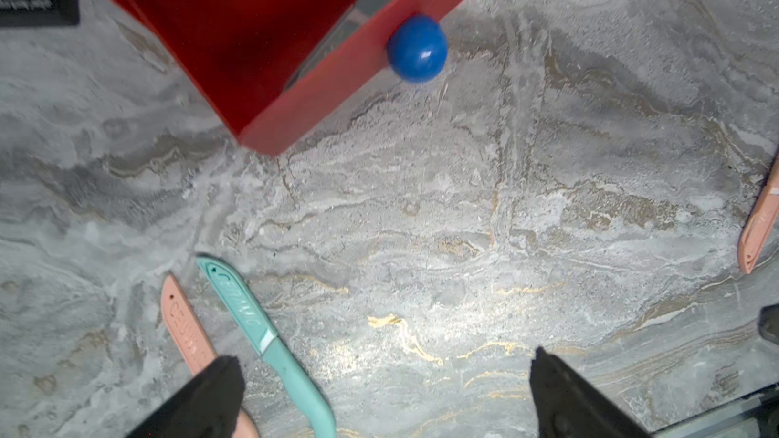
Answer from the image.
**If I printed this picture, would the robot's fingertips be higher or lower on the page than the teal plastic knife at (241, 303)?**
lower

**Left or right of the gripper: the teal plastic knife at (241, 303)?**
left

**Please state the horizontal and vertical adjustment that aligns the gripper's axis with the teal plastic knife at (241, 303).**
117 mm left, 100 mm down

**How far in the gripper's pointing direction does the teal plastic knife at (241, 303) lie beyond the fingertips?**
128 mm

